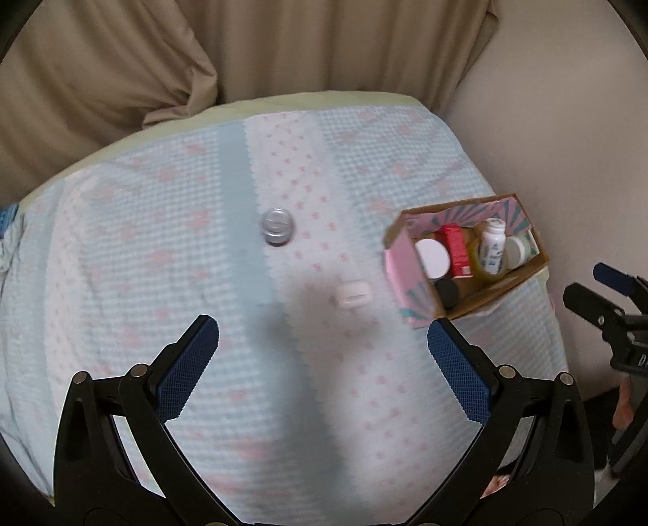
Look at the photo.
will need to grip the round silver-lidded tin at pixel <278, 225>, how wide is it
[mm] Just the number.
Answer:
52
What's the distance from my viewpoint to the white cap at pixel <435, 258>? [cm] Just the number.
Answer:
36.8
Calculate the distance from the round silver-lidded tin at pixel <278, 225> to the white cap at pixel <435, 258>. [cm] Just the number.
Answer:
25.6
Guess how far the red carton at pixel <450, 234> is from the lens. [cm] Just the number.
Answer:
41.0
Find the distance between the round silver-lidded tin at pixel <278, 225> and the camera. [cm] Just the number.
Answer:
39.1
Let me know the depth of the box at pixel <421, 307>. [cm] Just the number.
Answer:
33.8
